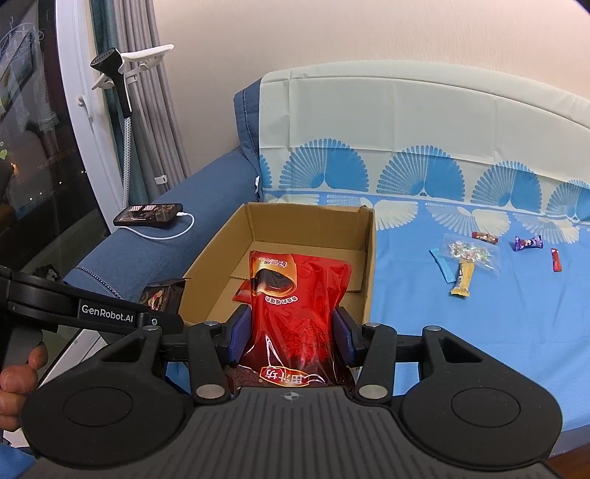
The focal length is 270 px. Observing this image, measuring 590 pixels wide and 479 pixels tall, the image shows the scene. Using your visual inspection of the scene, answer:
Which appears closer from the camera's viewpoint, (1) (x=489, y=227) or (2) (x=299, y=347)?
(2) (x=299, y=347)

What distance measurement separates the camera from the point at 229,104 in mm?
979

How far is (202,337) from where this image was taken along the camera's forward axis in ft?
0.278

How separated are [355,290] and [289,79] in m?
0.642

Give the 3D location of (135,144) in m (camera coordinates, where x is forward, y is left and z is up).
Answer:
(0.847, 0.579, 0.374)

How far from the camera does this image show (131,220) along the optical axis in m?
0.511

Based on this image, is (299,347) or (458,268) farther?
(458,268)

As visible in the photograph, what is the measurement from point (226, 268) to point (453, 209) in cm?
63.9

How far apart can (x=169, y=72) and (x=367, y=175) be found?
37.79 inches

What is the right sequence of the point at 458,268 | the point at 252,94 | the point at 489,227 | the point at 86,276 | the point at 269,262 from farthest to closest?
the point at 252,94
the point at 489,227
the point at 458,268
the point at 86,276
the point at 269,262

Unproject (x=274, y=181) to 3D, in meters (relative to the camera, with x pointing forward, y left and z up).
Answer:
(0.848, 0.059, 0.204)

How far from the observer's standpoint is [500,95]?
1.766ft

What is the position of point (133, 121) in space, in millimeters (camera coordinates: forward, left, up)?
(773, 557, 438)

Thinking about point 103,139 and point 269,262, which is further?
point 103,139

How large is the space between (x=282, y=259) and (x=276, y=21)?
97.8 cm

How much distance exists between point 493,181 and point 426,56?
1.495 ft

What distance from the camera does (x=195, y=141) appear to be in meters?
1.124

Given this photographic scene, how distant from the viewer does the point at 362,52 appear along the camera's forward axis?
2.388 ft

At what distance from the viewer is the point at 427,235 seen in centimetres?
63.5

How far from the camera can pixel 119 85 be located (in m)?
0.656

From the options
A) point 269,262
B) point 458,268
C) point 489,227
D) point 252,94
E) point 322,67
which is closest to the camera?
point 269,262

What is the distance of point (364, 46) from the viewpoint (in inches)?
27.99

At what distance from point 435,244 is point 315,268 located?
53.8 centimetres
